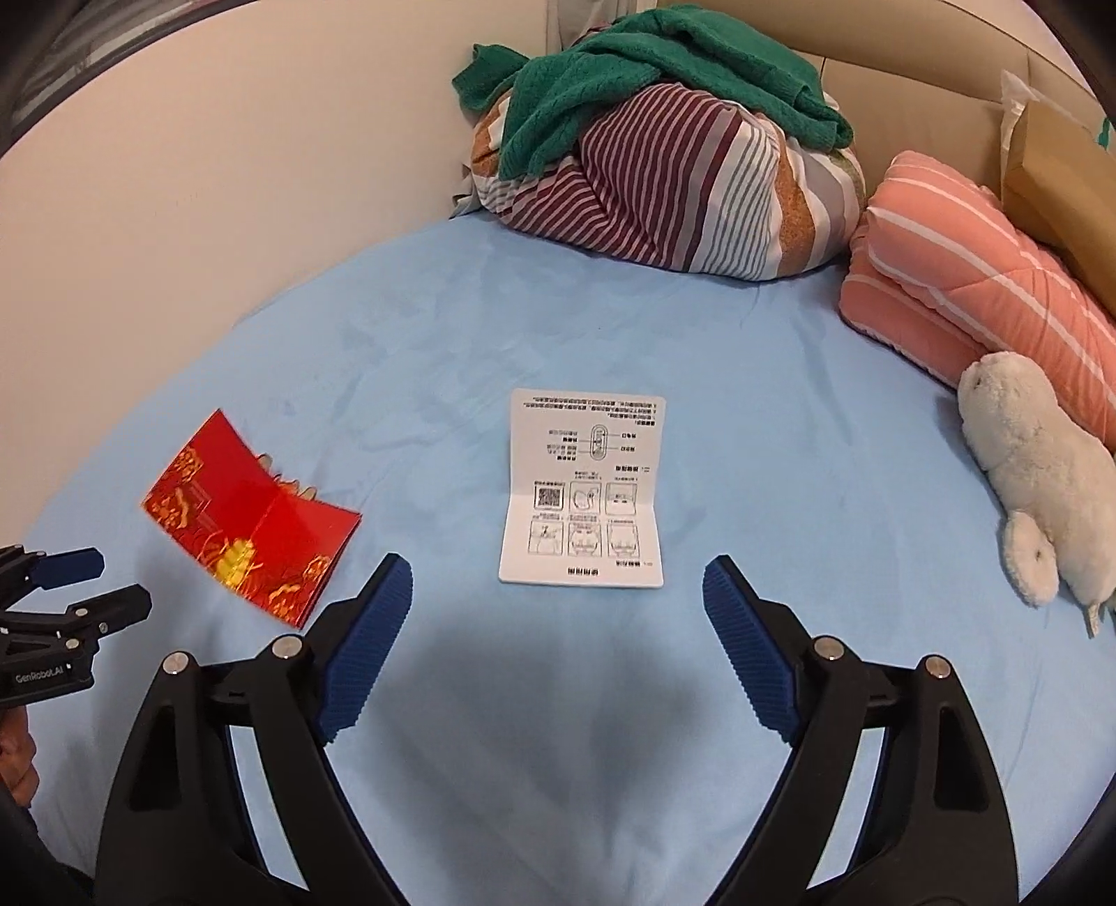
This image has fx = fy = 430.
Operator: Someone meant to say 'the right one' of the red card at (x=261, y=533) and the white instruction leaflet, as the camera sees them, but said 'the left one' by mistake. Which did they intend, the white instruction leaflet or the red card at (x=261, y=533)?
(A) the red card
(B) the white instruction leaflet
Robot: (B) the white instruction leaflet
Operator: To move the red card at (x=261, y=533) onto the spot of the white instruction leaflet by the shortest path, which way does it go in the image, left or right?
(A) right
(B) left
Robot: (A) right
